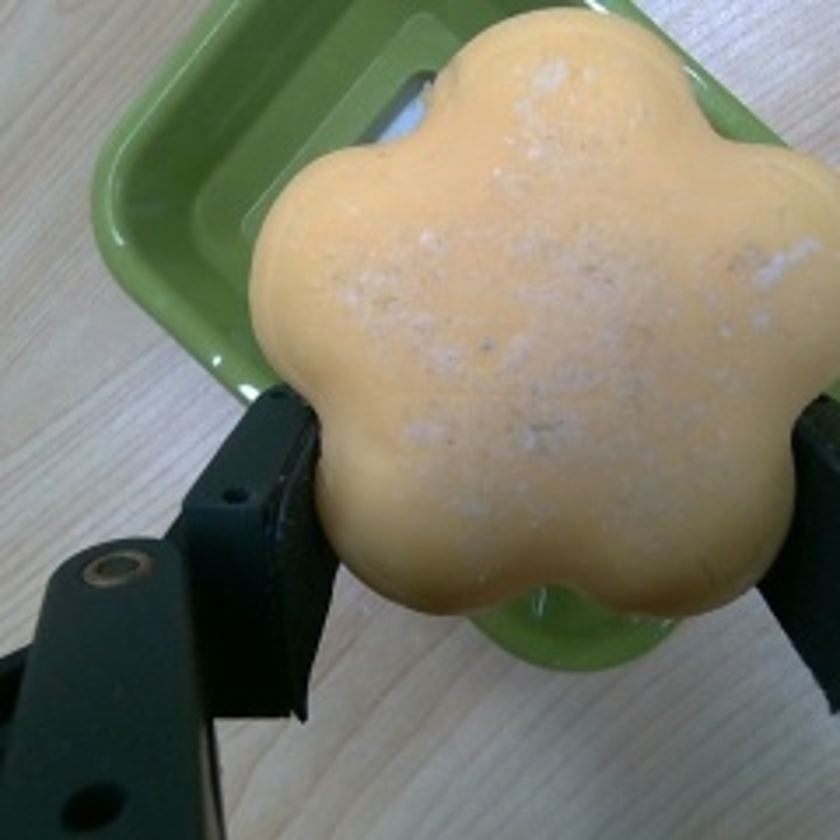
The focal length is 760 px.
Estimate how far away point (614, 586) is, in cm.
7.8
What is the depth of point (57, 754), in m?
0.050
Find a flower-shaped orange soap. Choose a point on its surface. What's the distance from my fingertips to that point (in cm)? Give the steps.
Where the fingertips would meet: at (527, 470), depth ≈ 11.4 cm
Flower-shaped orange soap: at (568, 285), depth ≈ 6.9 cm
Ahead = object depth − fingertip depth = 6.9 − 11.4 = -4.5 cm
Right of the fingertips ≈ 0.0 cm
Down from the fingertips ≈ -2.0 cm
Straight-line distance = √(ahead² + right² + down²) = √((-4.5)² + 0.0² + (-2.0)²) = 4.9 cm
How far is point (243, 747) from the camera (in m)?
0.178
